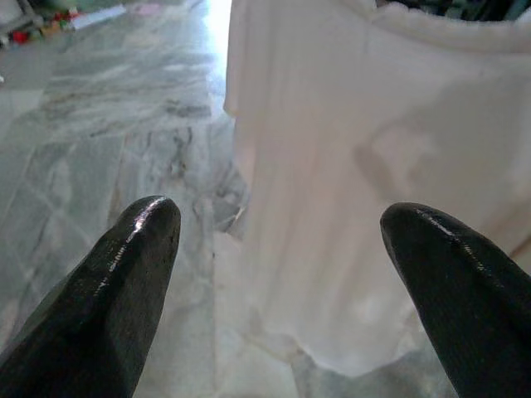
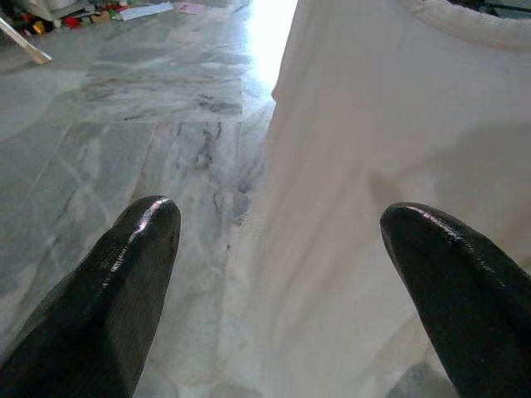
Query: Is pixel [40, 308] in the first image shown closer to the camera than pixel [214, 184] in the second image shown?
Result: Yes
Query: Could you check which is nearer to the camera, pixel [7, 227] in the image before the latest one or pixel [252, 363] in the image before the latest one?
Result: Pixel [252, 363] in the image before the latest one
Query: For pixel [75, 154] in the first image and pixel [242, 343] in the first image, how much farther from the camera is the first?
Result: 31.9 cm
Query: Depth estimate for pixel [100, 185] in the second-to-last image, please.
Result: 100.4 cm
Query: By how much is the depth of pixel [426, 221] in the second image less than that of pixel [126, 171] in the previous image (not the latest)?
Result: 95.1 cm
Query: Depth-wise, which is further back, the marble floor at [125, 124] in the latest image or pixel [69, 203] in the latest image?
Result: The marble floor at [125, 124] in the latest image
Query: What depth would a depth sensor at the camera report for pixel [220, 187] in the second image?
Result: 100.4 cm
